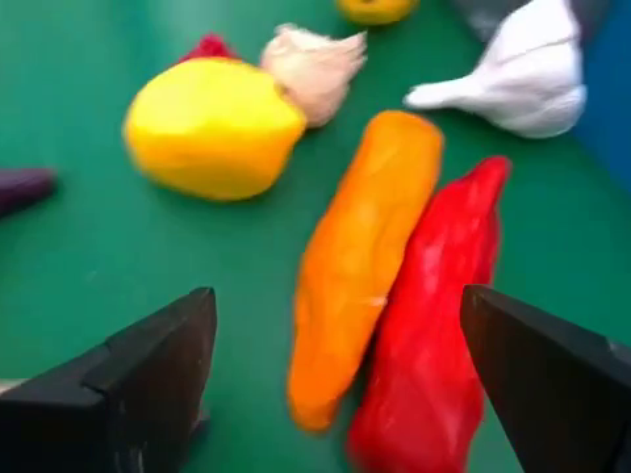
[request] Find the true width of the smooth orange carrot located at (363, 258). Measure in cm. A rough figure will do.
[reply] 3 centimetres.
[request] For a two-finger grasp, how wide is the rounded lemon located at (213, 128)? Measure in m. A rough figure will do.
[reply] 0.06 metres.
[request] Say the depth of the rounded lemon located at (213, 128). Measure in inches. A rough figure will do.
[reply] 6 inches.
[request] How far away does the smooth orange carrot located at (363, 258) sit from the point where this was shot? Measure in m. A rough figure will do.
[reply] 0.15 metres.
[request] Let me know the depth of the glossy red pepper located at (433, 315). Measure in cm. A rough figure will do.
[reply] 14 centimetres.
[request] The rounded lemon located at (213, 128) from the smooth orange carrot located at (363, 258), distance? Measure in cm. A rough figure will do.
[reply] 7 centimetres.
